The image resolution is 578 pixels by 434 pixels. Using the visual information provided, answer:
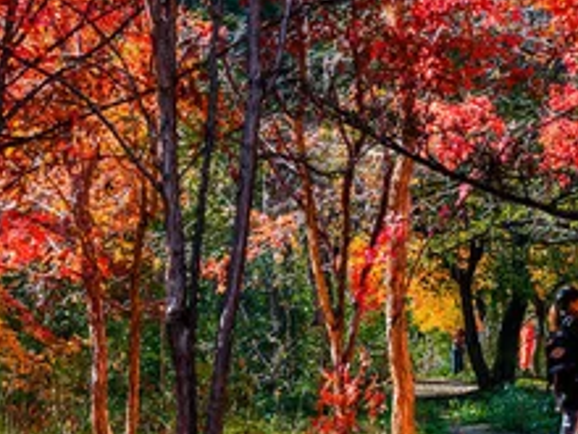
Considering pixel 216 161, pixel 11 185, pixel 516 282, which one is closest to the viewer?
pixel 11 185

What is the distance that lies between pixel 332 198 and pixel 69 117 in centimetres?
810

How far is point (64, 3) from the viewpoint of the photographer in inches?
443

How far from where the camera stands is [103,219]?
15249 millimetres

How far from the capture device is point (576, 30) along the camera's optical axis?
13399mm

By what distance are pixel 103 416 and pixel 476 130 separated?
5189 mm

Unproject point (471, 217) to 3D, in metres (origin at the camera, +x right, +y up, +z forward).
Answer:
(2.97, 0.00, 22.11)

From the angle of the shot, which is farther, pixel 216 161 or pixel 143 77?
pixel 216 161

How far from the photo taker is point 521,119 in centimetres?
1987

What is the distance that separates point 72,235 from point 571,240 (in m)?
10.3

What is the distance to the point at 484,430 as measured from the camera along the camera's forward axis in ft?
80.8

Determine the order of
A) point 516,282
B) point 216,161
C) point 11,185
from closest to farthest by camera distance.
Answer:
point 11,185 < point 216,161 < point 516,282

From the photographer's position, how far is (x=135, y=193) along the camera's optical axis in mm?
15074

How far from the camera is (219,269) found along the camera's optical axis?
19.4 m

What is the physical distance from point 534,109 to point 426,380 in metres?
26.9

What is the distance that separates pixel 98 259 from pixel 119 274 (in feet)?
13.8

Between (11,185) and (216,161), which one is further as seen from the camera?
(216,161)

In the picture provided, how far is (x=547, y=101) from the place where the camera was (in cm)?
1632

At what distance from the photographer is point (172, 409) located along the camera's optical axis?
19.8m

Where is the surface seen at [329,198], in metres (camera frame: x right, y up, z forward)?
(0.55, 0.24, 18.20)

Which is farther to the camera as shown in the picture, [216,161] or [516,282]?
[516,282]

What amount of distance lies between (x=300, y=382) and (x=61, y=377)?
4271 mm

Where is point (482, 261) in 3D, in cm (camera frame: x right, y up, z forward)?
(410, -95, 2881)
